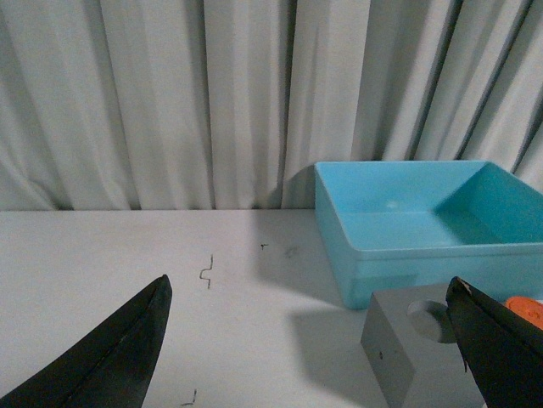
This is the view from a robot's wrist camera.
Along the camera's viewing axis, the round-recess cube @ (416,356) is 28 centimetres out.
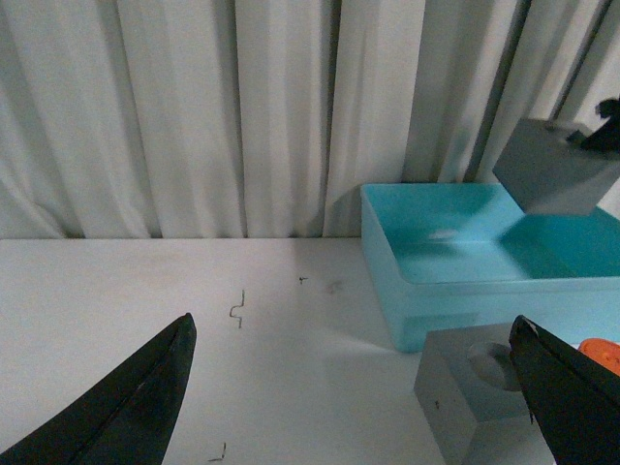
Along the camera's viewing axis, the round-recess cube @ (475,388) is 29 centimetres out.
